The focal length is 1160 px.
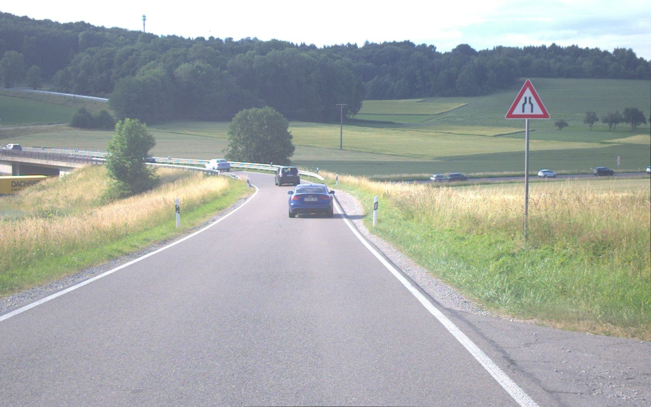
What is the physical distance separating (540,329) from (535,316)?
4.93 feet

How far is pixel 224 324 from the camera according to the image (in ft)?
41.4

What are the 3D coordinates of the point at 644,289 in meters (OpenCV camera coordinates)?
(3.74, 1.04, 13.50)

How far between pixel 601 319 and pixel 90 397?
6492 mm

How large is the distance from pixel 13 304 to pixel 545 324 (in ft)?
22.4

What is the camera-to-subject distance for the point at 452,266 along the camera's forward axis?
812 inches

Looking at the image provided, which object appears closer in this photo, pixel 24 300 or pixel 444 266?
pixel 24 300

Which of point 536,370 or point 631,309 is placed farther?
point 631,309

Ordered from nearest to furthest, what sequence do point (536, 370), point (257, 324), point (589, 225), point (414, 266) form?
point (536, 370) → point (257, 324) → point (589, 225) → point (414, 266)

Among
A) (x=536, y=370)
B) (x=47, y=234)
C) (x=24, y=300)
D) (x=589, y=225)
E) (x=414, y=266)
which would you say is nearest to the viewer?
(x=536, y=370)

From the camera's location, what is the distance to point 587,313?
1324cm

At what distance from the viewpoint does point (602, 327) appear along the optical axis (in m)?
12.4

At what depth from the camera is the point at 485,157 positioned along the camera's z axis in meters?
22.0

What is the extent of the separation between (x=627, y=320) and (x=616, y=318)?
0.47 feet

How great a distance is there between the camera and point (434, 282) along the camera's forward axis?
18831 mm

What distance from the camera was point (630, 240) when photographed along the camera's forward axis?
54.9 feet

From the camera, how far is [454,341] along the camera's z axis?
11157mm

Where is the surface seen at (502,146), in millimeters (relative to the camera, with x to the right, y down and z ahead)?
(3391, -998, 21954)

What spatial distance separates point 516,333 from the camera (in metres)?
12.0

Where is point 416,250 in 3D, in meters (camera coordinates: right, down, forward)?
(2.08, 1.14, 25.86)

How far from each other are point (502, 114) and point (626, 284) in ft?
26.8

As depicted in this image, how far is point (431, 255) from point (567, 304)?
9.78 m
